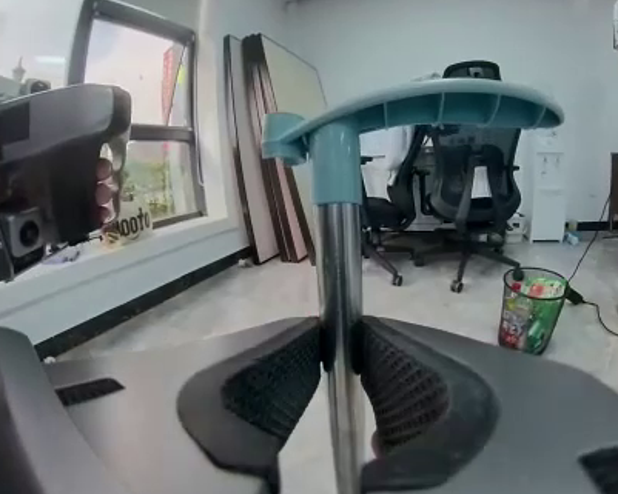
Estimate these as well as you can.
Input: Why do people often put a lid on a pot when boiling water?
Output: A lid traps heat, so the water boils faster.
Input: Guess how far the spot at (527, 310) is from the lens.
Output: Roughly 0.61 m
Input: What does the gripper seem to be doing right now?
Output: Gripping a metal-shafted tool
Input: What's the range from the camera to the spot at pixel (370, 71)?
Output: Roughly 1.88 m
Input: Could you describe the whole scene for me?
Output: In the foreground, two dark gripper fingers close around a shiny metal rod with a curved teal plastic piece on top, and part of another dark device with a hand on it is at the left. Behind them is a white-walled room with black office chairs, large panels leaning by a window, and a black mesh wastebasket with colorful wrappers in it. A white water dispenser stands near the back wall.
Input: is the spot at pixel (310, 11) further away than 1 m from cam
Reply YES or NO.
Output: YES
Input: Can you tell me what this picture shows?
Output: A black gripper holds a metal rod topped with a curved teal plastic piece in a room with office chairs, a window and a mesh wastebasket.
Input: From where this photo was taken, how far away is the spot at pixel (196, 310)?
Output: Roughly 1.31 m
